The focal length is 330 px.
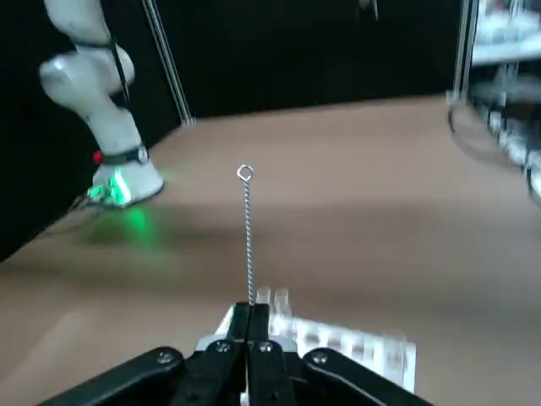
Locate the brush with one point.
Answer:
(247, 233)

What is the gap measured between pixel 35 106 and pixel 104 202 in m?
0.30

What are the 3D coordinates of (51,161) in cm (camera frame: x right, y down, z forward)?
(-60.8, -12.0, 89.9)

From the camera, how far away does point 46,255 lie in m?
0.78

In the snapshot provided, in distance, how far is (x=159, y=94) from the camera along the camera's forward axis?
136.2 cm

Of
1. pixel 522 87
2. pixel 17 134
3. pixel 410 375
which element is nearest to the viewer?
pixel 410 375

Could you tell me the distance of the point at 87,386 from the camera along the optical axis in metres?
0.09

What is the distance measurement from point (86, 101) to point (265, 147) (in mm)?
546

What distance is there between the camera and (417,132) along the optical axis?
3.305ft

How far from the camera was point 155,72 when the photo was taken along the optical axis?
1.33m

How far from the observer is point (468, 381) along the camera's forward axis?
386 millimetres

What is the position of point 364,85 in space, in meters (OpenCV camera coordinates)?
(0.363, -0.466, 1.273)

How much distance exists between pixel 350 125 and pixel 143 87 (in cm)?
80.4

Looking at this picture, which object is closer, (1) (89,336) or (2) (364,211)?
(1) (89,336)

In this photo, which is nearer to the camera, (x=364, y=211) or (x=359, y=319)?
(x=359, y=319)

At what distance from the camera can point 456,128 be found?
3.193 feet

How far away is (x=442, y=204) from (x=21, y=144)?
1011 mm

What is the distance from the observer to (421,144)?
929mm
